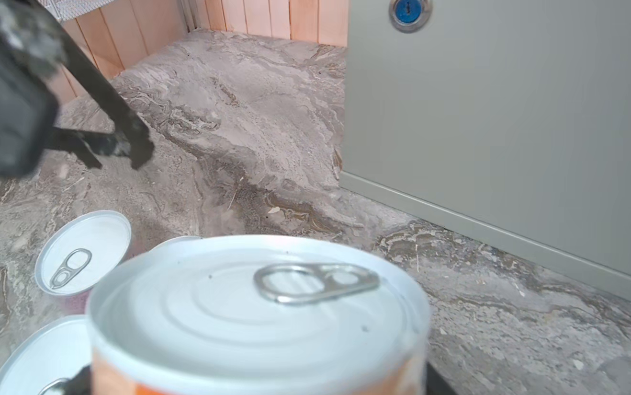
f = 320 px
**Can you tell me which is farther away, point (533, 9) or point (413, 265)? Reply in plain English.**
Seen from the camera, of point (533, 9) and point (413, 265) the further one is point (413, 265).

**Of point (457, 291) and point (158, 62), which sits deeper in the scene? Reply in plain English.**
Of point (457, 291) and point (158, 62), the camera is farther from point (158, 62).

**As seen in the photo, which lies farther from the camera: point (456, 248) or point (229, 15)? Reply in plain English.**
Comparing point (229, 15) and point (456, 248), the more distant object is point (229, 15).

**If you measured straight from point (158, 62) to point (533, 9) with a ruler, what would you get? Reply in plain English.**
The 3D distance between point (158, 62) and point (533, 9) comes to 24.5in.

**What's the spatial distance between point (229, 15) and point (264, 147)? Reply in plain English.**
The real-world distance between point (229, 15) and point (264, 147) is approximately 18.9in.

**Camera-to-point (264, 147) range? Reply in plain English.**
From where the picture was taken, point (264, 147) is about 15.9in away.

